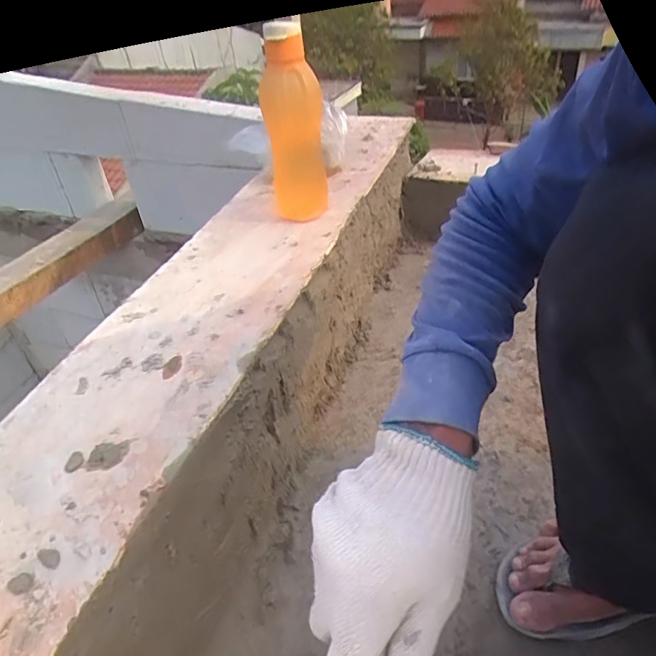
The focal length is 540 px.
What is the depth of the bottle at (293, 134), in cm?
74.2
